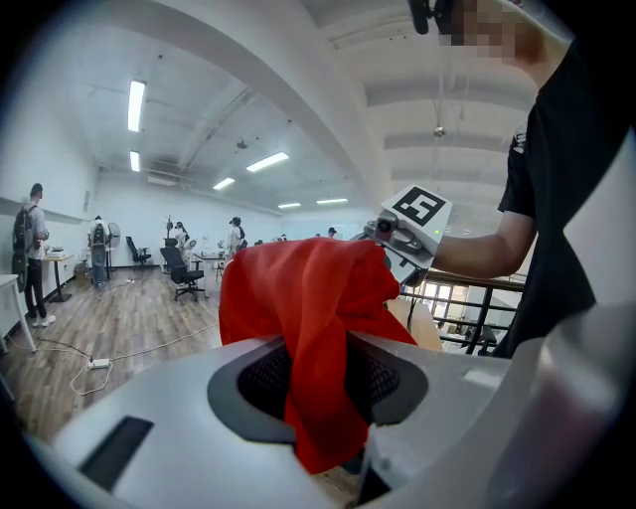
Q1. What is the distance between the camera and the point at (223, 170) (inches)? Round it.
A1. 173

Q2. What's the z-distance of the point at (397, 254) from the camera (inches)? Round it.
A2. 7

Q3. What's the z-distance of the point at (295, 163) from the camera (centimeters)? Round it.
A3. 423

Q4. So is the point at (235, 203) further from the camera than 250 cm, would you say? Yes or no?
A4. Yes.

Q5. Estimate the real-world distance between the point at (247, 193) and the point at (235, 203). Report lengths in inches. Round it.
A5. 29

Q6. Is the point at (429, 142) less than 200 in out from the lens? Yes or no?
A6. Yes.

